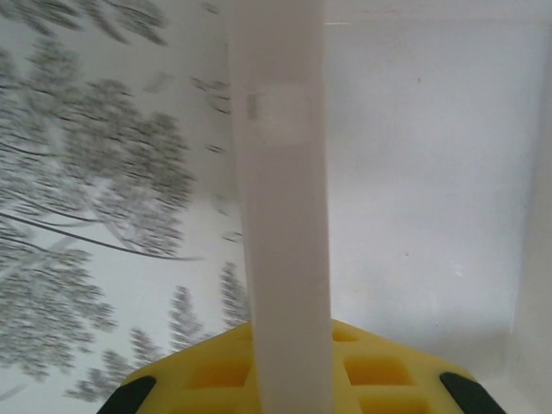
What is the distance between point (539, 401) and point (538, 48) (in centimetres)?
13.7

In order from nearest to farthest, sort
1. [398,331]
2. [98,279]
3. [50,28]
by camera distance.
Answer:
[50,28]
[98,279]
[398,331]

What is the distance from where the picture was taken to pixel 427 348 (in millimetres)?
151

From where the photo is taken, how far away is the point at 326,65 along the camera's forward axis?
11.7 centimetres

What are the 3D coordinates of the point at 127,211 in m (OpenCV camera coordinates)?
(-0.047, 0.001, 0.118)

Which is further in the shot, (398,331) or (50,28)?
(398,331)

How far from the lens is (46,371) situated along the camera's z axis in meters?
0.126

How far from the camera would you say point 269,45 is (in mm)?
48

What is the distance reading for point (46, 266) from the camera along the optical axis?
11.7 centimetres

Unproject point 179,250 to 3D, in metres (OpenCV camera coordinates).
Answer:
(-0.032, 0.014, 0.124)

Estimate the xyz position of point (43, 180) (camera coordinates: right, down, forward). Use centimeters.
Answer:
(-6.9, -0.8, 11.1)

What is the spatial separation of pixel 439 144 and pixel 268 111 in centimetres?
10.0

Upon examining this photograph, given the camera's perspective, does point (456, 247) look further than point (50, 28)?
Yes

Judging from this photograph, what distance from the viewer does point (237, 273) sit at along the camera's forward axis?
0.428 ft

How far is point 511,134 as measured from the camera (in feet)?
0.437

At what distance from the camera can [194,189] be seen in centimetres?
12.0

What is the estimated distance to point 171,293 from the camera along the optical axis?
0.128 metres

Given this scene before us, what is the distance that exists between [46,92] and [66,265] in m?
0.053

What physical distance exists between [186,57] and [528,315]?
15.9cm

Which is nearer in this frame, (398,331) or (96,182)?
(96,182)

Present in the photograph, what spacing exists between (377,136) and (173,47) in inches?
2.80

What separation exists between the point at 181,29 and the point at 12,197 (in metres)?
0.070

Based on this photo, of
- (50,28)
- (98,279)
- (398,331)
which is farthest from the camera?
(398,331)
